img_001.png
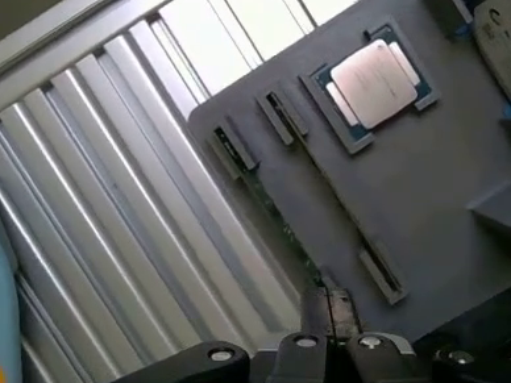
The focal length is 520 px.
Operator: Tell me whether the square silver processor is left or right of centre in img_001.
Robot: right
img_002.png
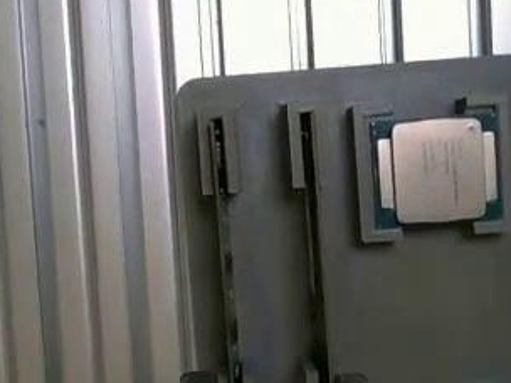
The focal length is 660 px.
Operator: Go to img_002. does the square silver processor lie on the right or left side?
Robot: right
